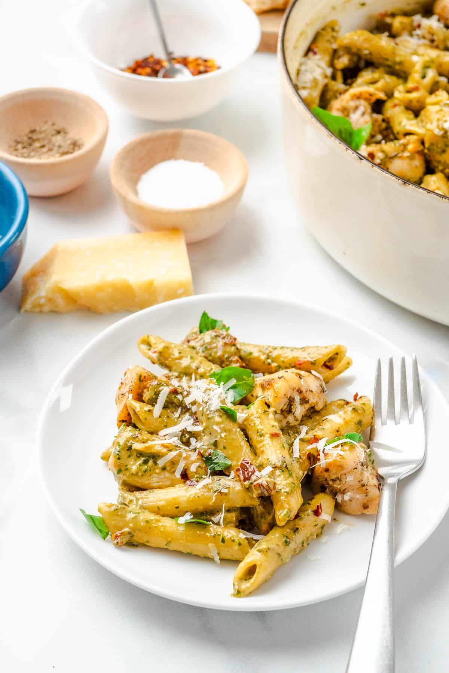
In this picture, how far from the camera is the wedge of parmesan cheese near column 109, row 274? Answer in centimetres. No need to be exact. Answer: 58 cm
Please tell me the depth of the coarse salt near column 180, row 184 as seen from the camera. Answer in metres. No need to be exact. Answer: 0.63 m
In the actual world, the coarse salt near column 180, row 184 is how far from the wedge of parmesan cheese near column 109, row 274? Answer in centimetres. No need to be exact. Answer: 9 cm
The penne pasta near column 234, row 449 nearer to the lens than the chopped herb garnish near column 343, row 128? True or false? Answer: True
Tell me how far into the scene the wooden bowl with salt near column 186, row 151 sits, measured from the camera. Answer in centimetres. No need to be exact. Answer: 65 cm
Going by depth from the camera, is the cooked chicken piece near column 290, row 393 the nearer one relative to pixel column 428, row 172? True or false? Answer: True
